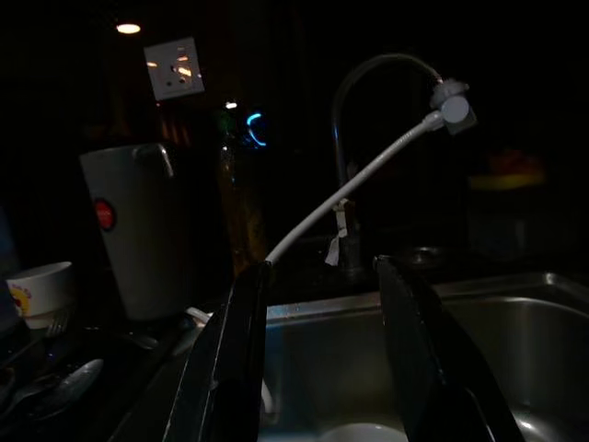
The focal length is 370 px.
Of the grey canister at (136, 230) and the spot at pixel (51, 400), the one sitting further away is the grey canister at (136, 230).
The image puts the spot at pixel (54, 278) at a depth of 0.555 m.
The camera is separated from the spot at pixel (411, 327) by 0.078 m.
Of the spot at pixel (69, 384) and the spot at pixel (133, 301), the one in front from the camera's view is the spot at pixel (69, 384).
